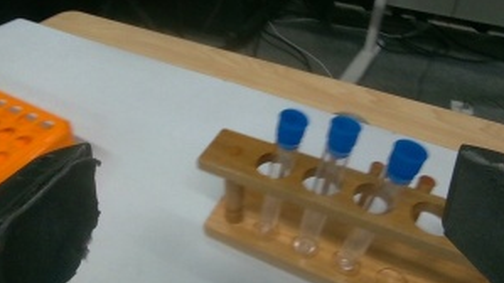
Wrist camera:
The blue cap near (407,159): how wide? about 0.6 in
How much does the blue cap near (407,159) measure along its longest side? about 0.8 in
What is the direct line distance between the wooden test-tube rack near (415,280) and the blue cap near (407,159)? about 4.5 in
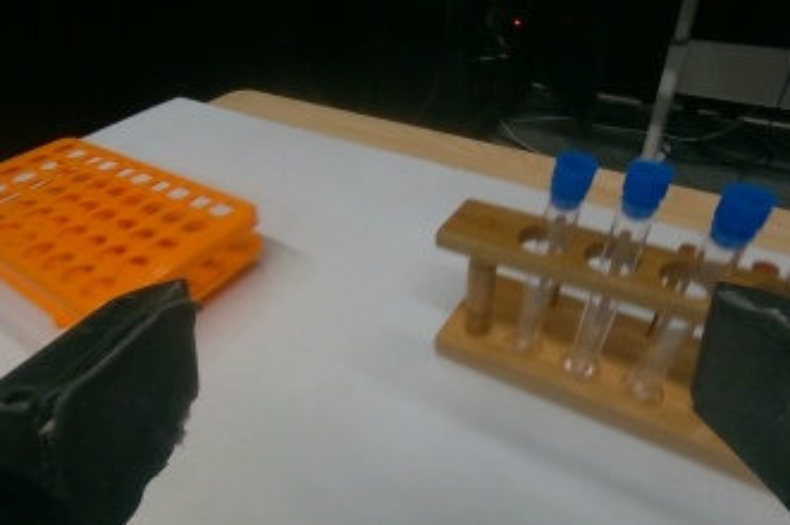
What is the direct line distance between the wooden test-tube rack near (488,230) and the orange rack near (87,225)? about 10.3 in
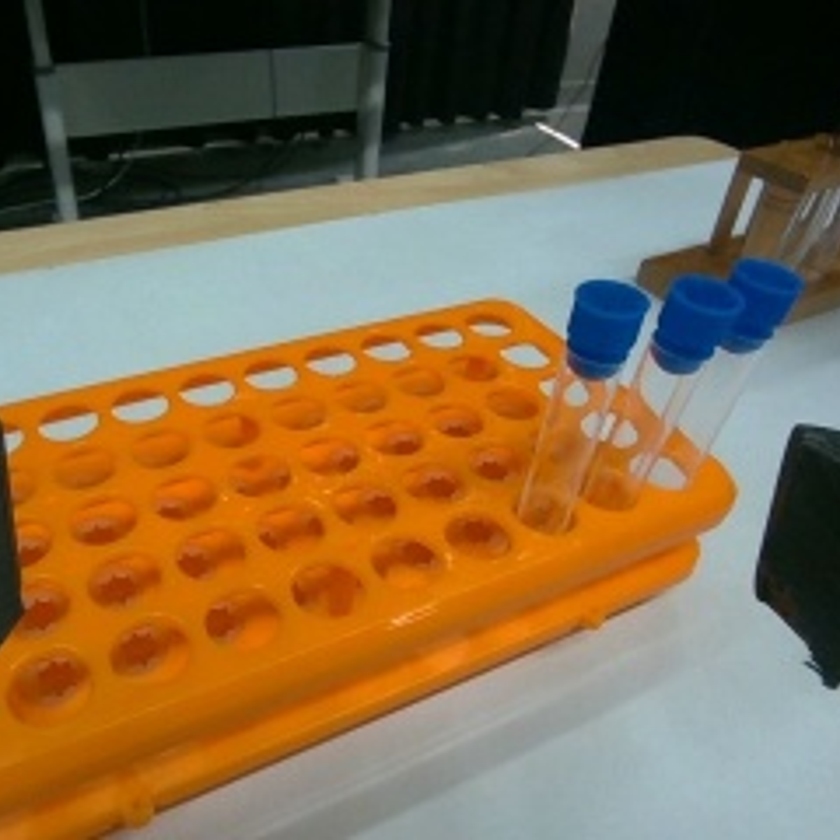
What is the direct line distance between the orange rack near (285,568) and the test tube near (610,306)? about 3.9 in
